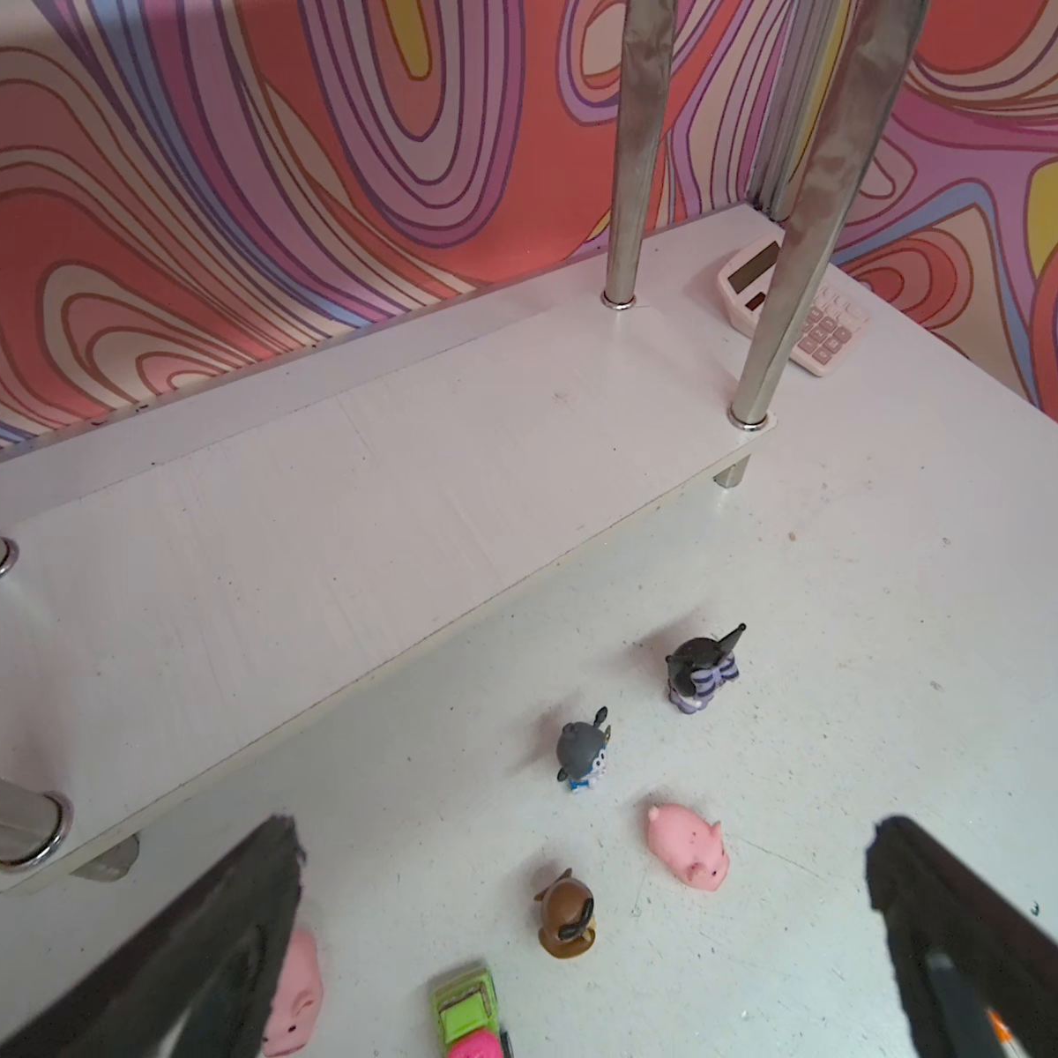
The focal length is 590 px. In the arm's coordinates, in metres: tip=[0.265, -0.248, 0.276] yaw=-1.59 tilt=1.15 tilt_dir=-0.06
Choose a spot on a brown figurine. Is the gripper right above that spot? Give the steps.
Brown figurine: at (564, 913)
Spot straight below the gripper: (536, 976)
Error right in the image ~ 0.012 m
Error up in the image ~ 0.020 m
Image right, in the arm's axes = (cos(yaw), sin(yaw)) = (cos(-1.59), sin(-1.59)) = (-0.019, -1.000)
Image up, in the arm's axes = (-sin(yaw), cos(yaw)) = (1.000, -0.019)
Move = error right * image right + error up * image up = 0.012 * (-0.019, -1.000) + 0.020 * (1.000, -0.019) = (0.020, -0.012) m
Target = tip + move = (0.265, -0.248) + (0.020, -0.012) = (0.285, -0.260) m
Distance to move = sqrt(0.020**2 + (-0.012)**2) = 0.023 m
Lined up (within 0.02 m)? 0.023 >= 0.02, so no
